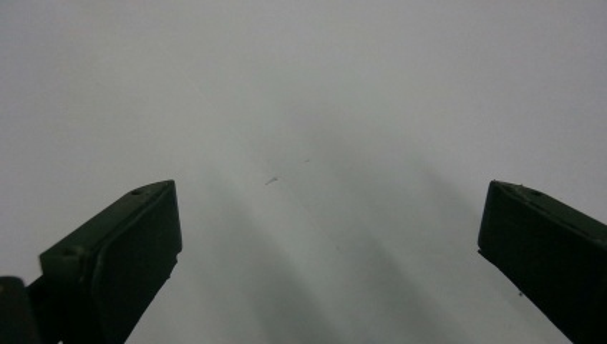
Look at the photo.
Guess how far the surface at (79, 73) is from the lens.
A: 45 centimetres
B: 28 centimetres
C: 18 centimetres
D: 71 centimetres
C
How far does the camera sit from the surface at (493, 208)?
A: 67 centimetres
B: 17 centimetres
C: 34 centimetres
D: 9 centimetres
D
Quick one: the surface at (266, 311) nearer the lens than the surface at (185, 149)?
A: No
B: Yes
B
